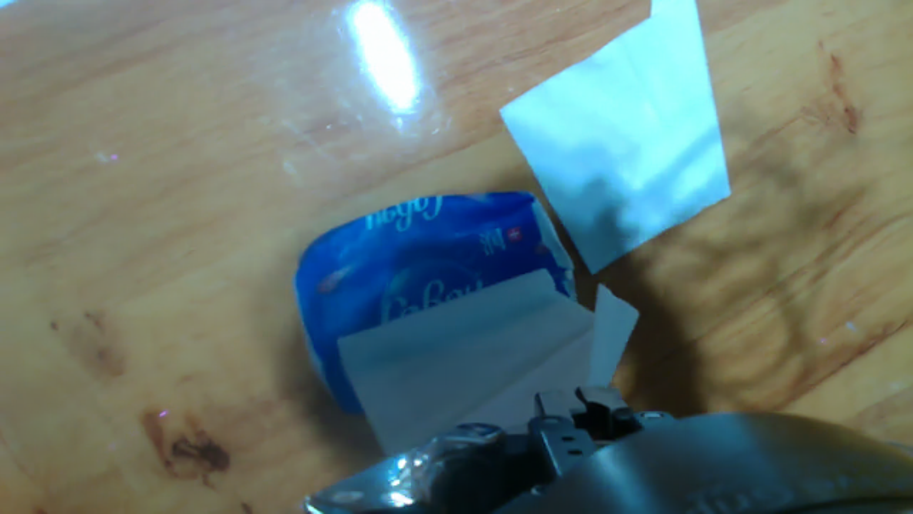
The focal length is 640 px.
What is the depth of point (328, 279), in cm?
34.1
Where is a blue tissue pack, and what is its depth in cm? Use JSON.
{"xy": [435, 247], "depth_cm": 35.3}
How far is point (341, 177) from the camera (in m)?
0.371
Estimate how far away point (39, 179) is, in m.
0.352
